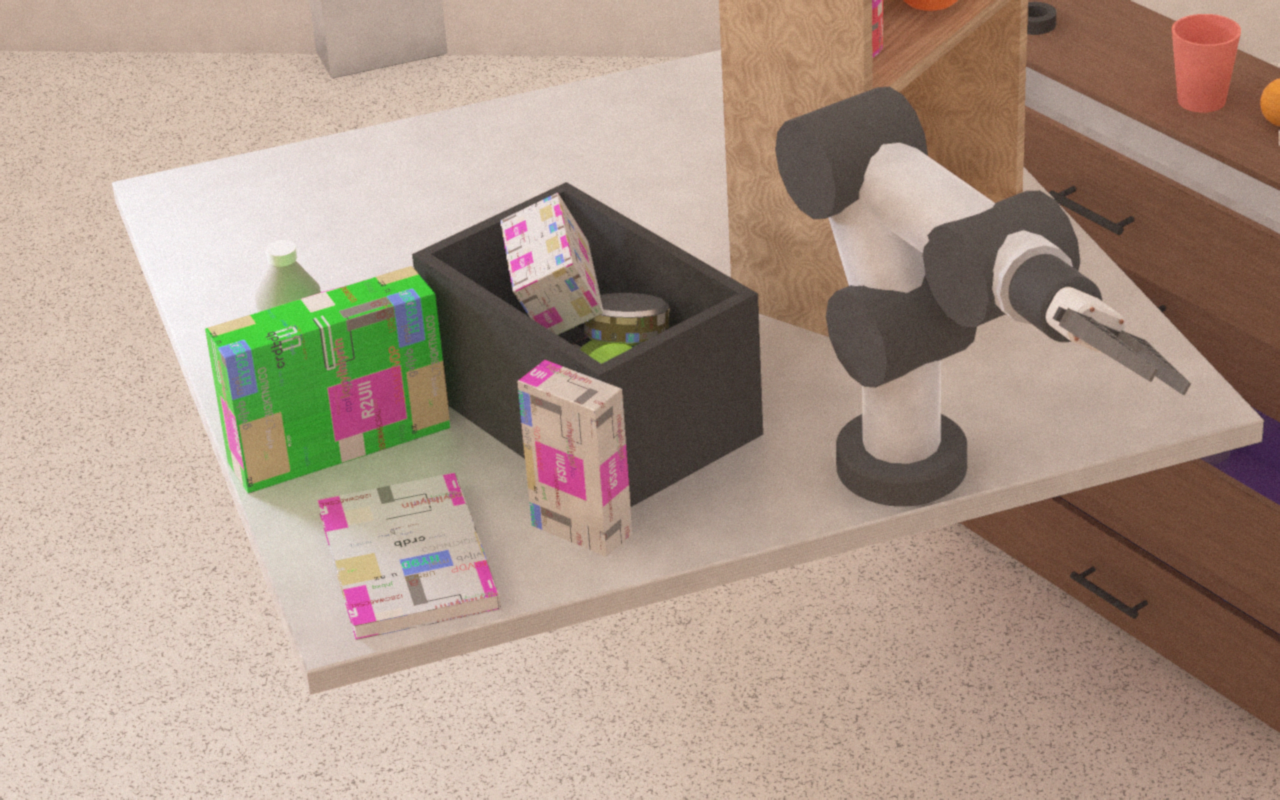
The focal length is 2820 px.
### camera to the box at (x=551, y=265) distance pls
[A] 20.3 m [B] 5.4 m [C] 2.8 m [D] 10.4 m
[C]

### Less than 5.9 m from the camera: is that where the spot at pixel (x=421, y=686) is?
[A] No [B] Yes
[B]

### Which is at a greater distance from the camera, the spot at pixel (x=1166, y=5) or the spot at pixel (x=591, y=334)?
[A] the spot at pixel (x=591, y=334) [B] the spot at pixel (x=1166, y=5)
[B]

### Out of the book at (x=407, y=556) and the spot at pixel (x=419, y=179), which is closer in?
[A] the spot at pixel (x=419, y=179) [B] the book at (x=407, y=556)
[B]

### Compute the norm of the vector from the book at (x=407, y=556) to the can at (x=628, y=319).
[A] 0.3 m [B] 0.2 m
[A]

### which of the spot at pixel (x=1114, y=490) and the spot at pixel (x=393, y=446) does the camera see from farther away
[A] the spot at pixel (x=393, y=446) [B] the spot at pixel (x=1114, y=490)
[B]

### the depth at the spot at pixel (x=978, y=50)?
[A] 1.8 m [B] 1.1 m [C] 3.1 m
[C]

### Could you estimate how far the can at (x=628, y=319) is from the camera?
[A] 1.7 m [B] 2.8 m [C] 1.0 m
[B]

